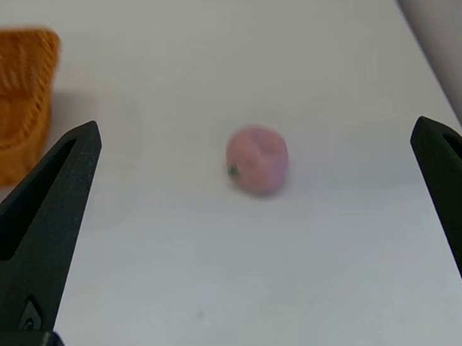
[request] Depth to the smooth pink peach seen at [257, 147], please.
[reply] About 17.3 in
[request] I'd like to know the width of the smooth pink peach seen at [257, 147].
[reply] About 2.7 in
